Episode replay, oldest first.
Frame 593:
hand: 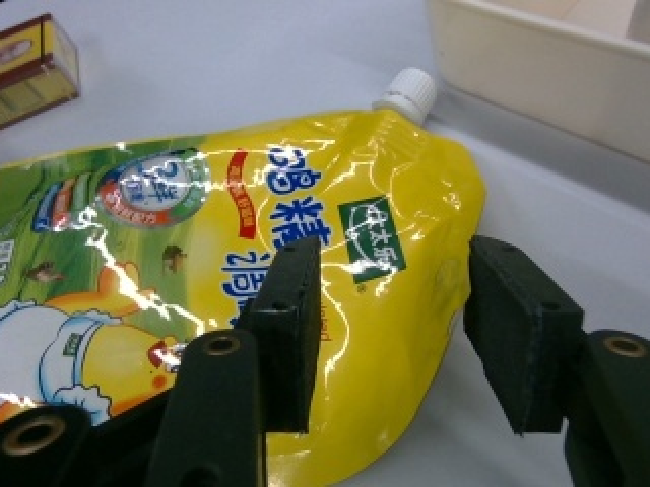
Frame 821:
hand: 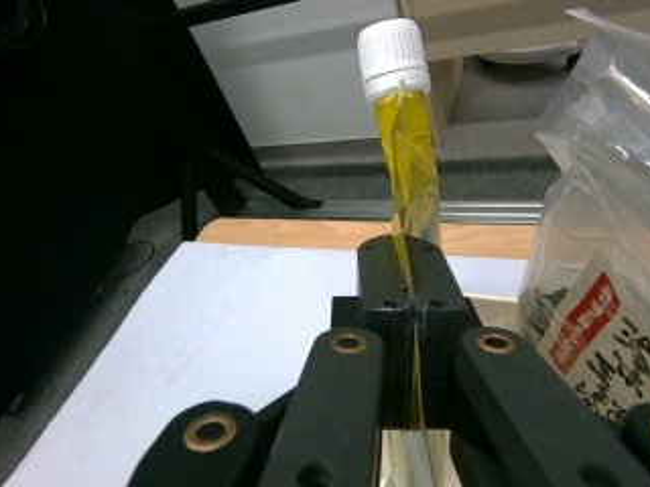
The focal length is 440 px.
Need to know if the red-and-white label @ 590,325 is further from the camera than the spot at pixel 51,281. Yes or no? no
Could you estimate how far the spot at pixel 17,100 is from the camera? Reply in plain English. 1195 mm.
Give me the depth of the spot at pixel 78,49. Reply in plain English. About 1295 mm.
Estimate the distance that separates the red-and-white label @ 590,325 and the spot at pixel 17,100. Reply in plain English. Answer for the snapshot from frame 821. About 1425 mm apart.
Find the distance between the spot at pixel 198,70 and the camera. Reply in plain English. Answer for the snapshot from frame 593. 254 mm.
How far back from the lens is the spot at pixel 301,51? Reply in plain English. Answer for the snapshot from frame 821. The camera is 1409 mm from the spot at pixel 301,51.
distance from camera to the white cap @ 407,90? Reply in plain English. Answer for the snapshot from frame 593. It's about 173 mm away.
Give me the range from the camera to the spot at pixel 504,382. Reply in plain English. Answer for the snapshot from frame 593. Looks like 78 mm.
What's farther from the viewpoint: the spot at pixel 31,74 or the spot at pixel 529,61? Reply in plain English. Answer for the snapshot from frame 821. The spot at pixel 529,61 is the farther one.
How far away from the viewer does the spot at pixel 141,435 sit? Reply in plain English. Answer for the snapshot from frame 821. The camera is 423 mm from the spot at pixel 141,435.
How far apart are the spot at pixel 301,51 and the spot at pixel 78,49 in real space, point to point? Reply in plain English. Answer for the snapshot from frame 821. Roughly 638 mm.
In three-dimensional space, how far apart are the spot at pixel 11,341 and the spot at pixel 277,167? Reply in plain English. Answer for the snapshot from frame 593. Roughly 107 mm.
